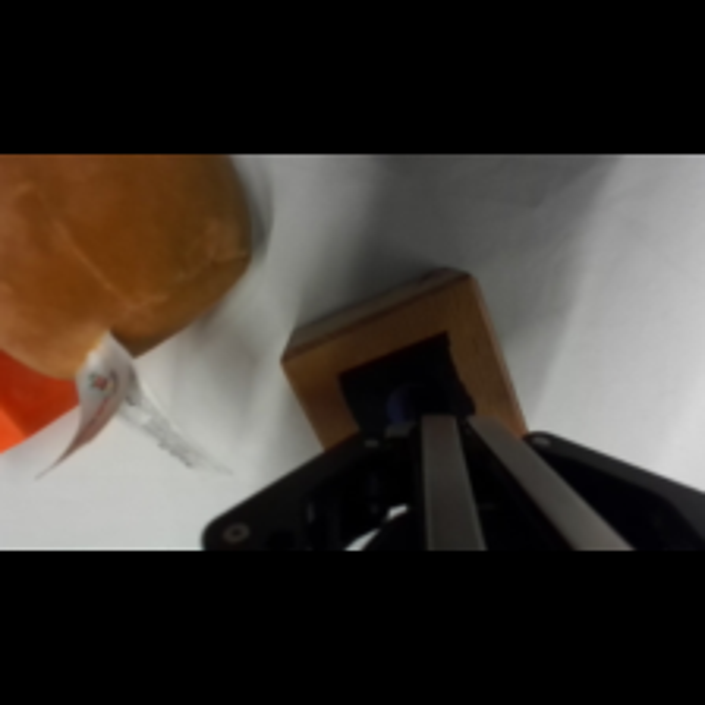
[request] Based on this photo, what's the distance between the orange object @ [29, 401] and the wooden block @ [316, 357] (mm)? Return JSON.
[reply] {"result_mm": 121}
